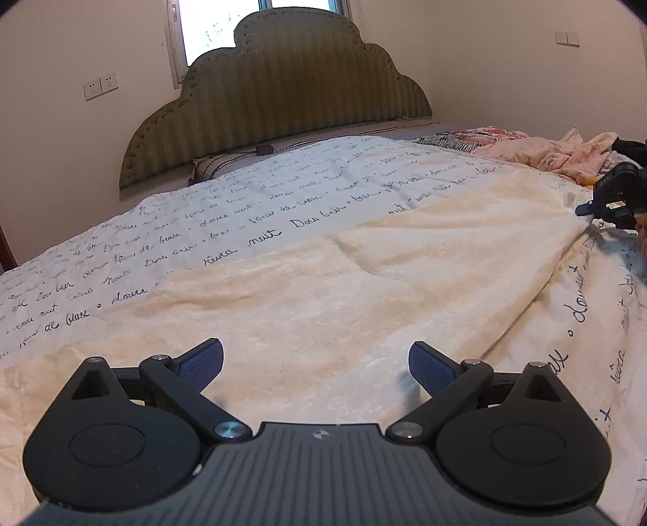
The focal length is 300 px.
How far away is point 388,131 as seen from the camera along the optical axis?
4.699ft

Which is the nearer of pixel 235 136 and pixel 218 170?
pixel 218 170

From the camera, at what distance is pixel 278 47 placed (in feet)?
4.190

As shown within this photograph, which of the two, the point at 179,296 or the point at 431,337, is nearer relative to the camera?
the point at 431,337

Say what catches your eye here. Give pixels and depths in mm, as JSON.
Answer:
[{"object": "cream fleece pants", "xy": [344, 291], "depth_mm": 258}, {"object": "script-printed bedspread", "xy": [227, 211], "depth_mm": 481}, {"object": "green headboard", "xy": [279, 89], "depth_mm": 1397}]

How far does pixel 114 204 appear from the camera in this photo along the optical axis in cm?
119.9

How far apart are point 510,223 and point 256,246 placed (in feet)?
1.054

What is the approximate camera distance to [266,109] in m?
1.407

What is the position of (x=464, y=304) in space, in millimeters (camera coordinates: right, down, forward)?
(110, 23, 212)

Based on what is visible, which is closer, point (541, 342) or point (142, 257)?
point (541, 342)

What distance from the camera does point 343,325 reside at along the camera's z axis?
0.226 m

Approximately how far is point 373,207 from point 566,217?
301 mm

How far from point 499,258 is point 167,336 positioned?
11.81 inches

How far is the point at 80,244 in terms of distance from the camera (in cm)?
49.6

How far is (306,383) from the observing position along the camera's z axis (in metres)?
0.189

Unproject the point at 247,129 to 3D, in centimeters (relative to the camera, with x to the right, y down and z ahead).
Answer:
(-37.8, -73.9, 140.3)

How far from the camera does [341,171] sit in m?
0.583

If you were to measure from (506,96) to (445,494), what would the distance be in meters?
2.270
